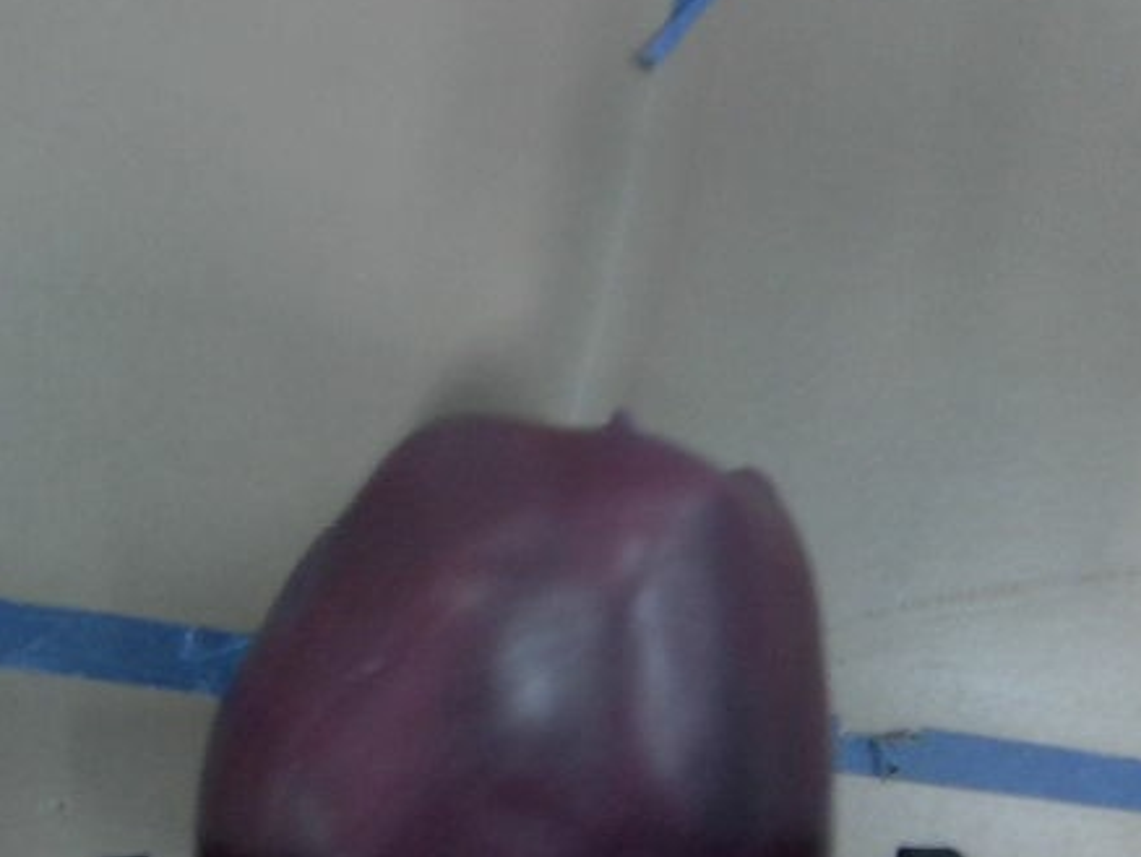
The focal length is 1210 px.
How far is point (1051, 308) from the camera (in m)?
0.205
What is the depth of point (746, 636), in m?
0.168
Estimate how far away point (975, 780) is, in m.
0.215
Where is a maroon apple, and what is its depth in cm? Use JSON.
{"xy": [514, 793], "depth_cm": 15.0}
